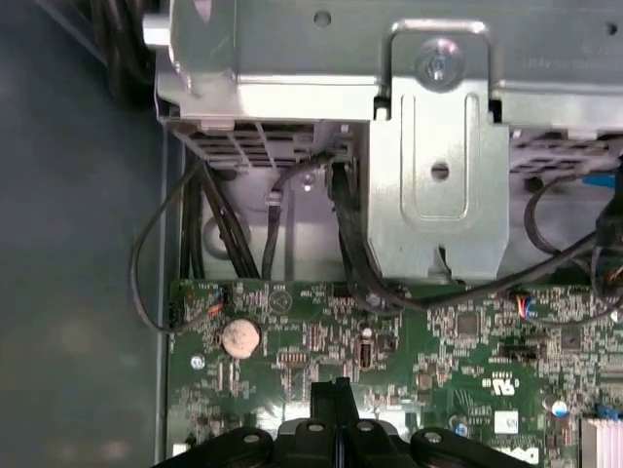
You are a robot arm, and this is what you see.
Checking: how far is the surface at [573, 283] from my camera right now in centimetres? -> 21.8
So how far away from us is the surface at [38, 189] in this picture in centimetres? -> 10.7
Distance from the surface at [527, 408] to the surface at [38, 189] in centimetres? -> 24.5
